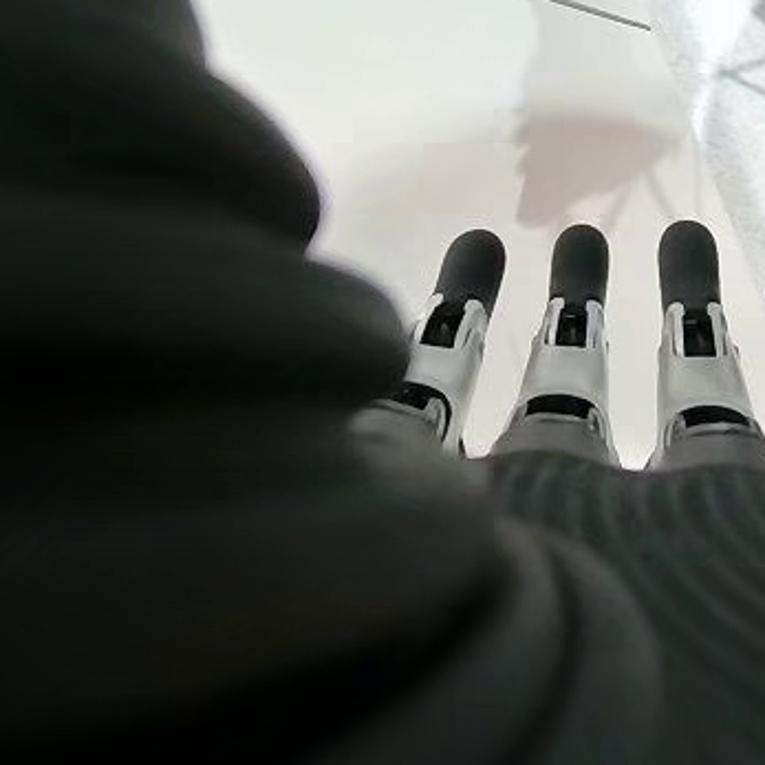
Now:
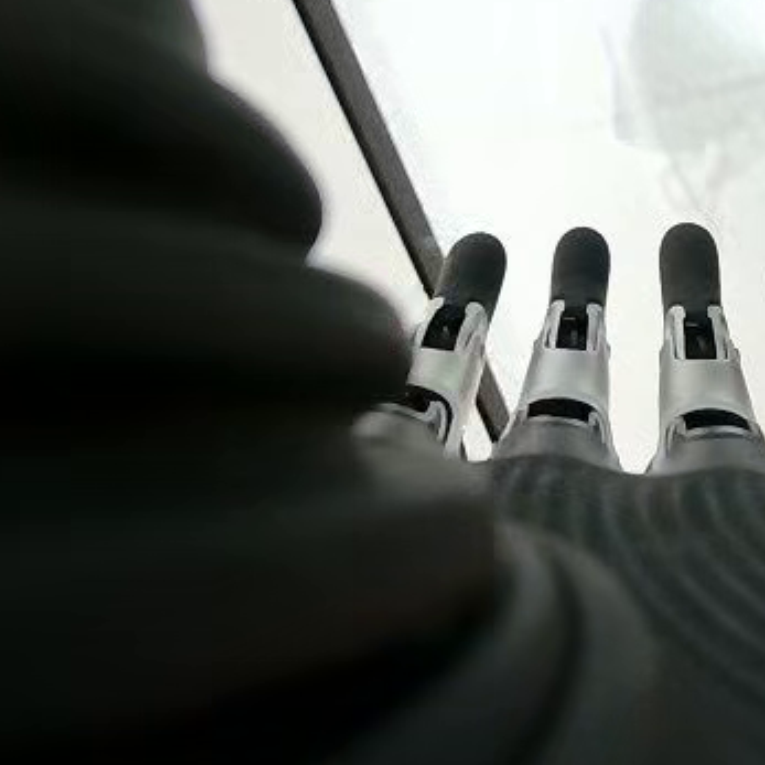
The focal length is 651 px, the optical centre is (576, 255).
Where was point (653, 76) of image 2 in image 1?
out of view
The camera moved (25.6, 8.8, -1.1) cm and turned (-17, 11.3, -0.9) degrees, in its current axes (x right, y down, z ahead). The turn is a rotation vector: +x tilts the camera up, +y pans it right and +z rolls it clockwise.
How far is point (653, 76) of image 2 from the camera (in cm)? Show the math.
Same point in image 1: out of view, so can't triangulate
Depth by eye: about 56.7 cm
